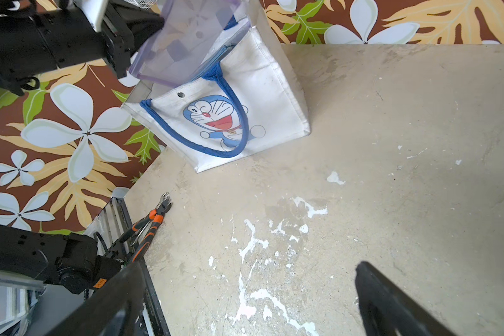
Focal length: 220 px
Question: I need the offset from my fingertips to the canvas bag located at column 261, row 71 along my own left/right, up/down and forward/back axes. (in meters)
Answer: Right by 0.019 m, up by 0.040 m, forward by 0.314 m.

